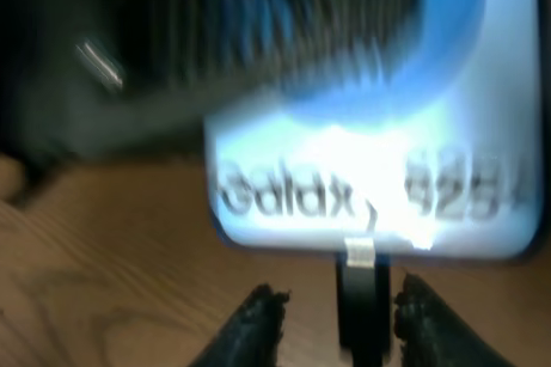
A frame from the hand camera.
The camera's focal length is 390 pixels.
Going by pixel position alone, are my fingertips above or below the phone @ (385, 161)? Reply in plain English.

In the picture, the fingertips are below the phone @ (385, 161).

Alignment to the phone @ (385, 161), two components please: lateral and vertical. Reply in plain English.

1.2 centimeters to the right and 4.2 centimeters up.

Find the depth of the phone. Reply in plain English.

Roughly 7.6 centimeters.

